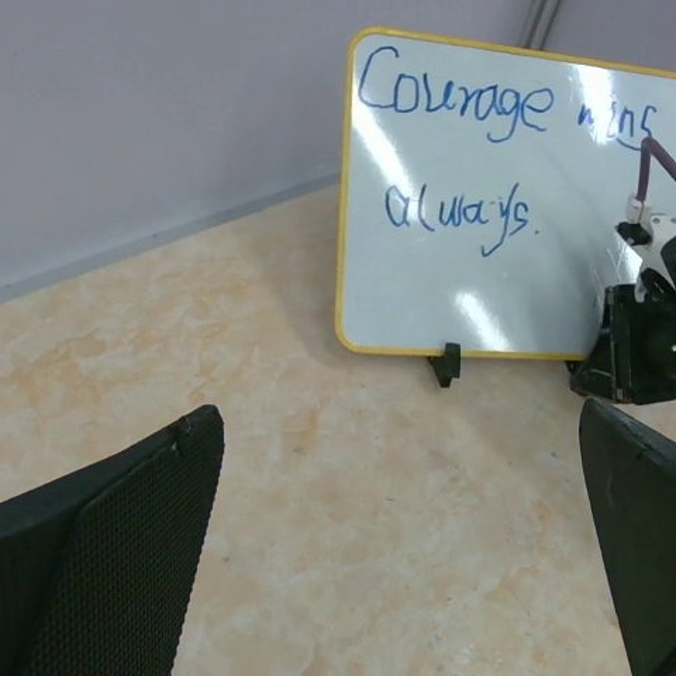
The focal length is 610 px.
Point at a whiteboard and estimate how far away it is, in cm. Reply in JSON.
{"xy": [493, 133], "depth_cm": 52.5}
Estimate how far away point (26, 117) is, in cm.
47.1
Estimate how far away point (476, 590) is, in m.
0.445
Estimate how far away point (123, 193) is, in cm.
57.8
